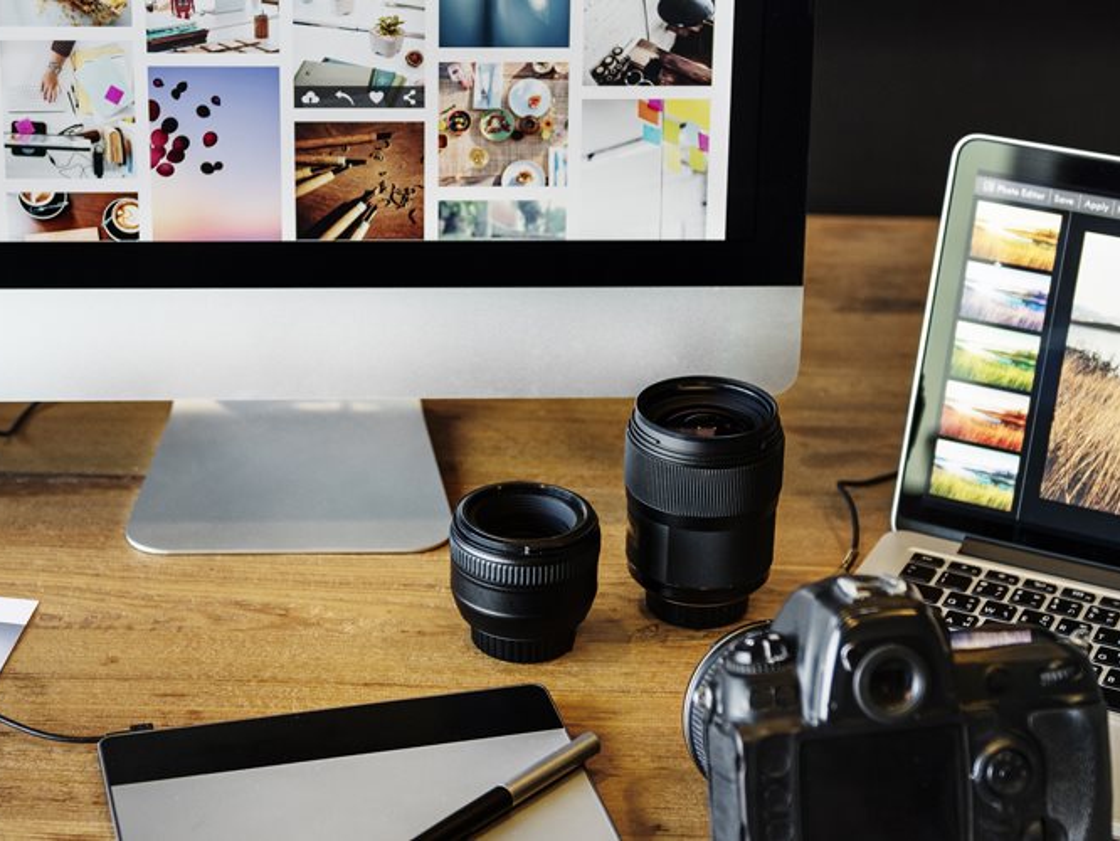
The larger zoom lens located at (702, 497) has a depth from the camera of 107.8 centimeters.
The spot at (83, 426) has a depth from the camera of 130.6 centimeters.
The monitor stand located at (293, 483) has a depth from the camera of 121.9 centimeters.
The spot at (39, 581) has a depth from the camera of 113.8 centimeters.
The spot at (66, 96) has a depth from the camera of 110.7 centimeters.
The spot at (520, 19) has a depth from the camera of 111.8 centimeters.
